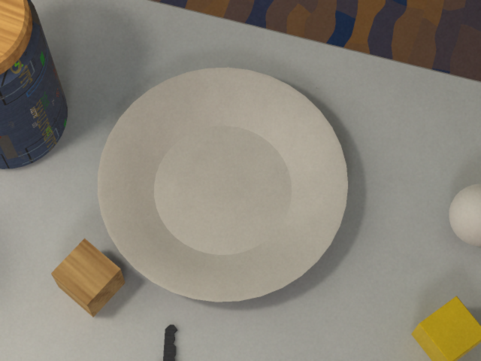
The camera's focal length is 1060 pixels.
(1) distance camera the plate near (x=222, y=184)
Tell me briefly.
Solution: Somewhere near 69.8 centimetres.
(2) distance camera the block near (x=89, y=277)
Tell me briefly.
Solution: Somewhere near 64.5 centimetres.
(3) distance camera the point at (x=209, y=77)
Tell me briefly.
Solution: Somewhere near 70.9 centimetres.
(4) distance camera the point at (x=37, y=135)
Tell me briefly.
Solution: Somewhere near 67.2 centimetres.
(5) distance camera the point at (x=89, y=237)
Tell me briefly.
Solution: Somewhere near 68.8 centimetres.
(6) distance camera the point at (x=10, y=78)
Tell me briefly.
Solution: Somewhere near 59.5 centimetres.
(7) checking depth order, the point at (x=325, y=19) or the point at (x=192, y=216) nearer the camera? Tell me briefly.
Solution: The closer one is the point at (x=192, y=216).
